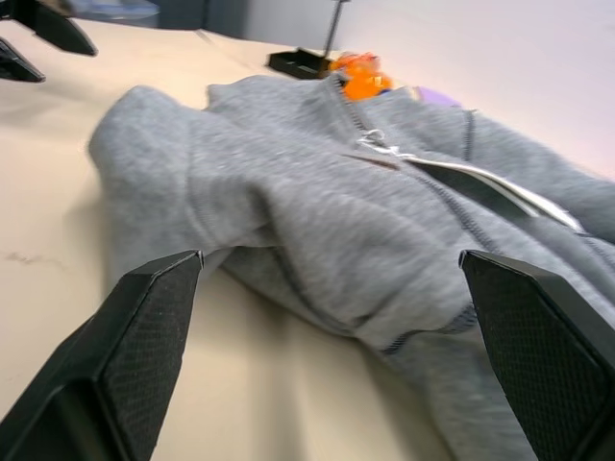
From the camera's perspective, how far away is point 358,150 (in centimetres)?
32.9

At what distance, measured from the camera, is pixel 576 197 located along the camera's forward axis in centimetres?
33.2

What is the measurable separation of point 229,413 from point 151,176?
10.9 cm

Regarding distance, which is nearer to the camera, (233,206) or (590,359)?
(590,359)

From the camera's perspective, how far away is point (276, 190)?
155 millimetres

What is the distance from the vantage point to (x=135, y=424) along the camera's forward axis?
6.2 cm

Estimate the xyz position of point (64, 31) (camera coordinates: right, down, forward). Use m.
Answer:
(-0.198, -0.165, 0.312)

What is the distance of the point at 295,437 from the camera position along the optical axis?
0.489 ft

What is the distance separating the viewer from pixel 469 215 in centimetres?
21.0

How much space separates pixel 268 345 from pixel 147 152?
0.109 metres

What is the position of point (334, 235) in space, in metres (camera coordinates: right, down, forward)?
(0.013, 0.002, 0.157)

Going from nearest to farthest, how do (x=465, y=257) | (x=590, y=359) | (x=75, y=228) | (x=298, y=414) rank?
(x=590, y=359)
(x=465, y=257)
(x=298, y=414)
(x=75, y=228)

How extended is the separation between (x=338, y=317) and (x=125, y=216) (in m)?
0.110

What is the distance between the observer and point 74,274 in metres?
0.184

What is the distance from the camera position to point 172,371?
0.261ft

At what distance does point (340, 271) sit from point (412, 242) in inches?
1.24

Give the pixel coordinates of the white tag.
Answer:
(500, 187)
